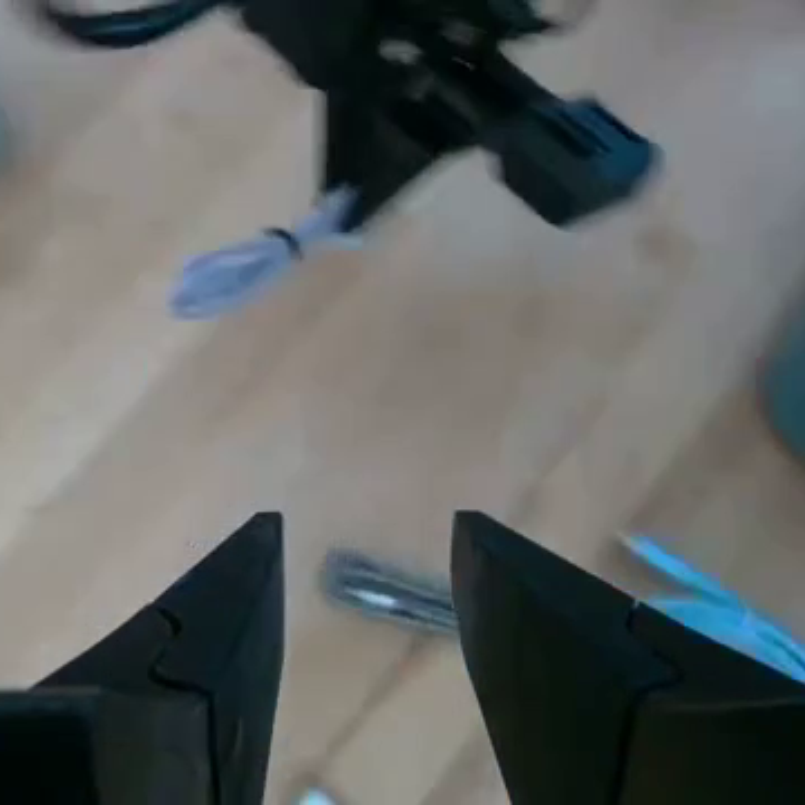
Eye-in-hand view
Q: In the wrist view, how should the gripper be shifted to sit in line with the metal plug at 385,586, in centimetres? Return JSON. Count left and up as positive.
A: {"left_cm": -3.2, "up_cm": -14.1}
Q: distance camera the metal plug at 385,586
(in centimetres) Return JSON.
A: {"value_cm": 34.5}
